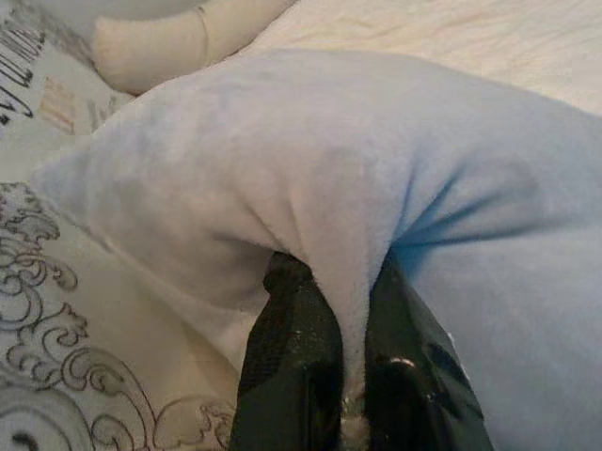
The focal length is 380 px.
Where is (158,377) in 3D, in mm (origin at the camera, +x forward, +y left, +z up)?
(247, 94, -96)

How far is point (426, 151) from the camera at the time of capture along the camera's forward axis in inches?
3.40

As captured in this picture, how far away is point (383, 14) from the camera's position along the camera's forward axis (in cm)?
76.8

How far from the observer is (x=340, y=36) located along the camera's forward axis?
31.56 inches

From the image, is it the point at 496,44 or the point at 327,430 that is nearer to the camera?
the point at 327,430

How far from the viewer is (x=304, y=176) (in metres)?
0.075

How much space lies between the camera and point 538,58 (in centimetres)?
48.2

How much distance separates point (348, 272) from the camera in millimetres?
67

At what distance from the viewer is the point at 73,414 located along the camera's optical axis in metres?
0.186

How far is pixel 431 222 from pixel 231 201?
47 mm

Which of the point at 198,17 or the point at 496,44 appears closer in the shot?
the point at 496,44

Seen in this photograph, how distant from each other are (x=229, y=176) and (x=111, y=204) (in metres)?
0.086

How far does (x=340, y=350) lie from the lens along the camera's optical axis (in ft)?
0.210

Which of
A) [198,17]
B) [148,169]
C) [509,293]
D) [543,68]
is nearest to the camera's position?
[509,293]

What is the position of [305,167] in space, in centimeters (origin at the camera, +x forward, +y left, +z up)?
(7.6, 0.0, 1.2)

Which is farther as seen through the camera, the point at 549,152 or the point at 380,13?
the point at 380,13

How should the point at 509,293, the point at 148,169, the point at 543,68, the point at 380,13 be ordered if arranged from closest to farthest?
the point at 509,293
the point at 148,169
the point at 543,68
the point at 380,13

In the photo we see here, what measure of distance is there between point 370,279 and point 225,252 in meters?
0.057

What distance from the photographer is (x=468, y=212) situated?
96 mm

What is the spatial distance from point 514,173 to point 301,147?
0.058m

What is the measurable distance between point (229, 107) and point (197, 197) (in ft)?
0.095

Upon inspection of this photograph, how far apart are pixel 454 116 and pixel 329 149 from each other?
46 mm

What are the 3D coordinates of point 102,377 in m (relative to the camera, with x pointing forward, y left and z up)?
(0.216, 0.113, -0.084)
